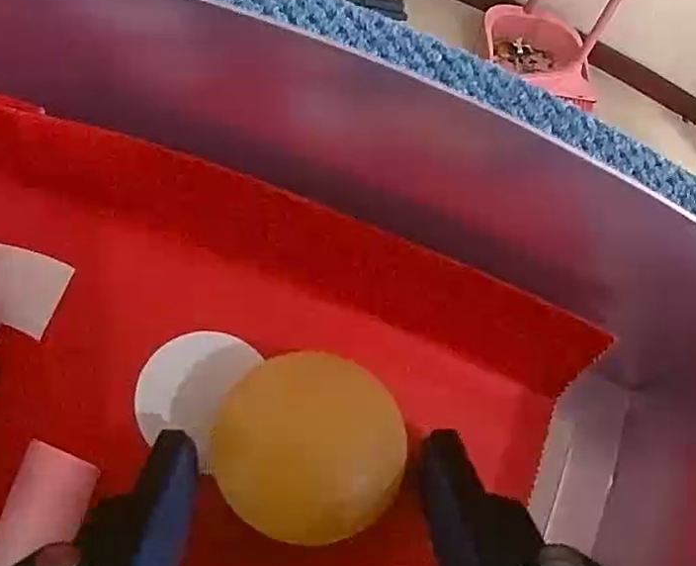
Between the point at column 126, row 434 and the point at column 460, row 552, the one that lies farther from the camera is the point at column 126, row 434.
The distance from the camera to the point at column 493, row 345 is 13.5 centimeters.
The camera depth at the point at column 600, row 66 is 124.7 centimeters.
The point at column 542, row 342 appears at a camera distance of 12.8 centimeters.
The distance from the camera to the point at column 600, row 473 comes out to 13.9 centimeters.
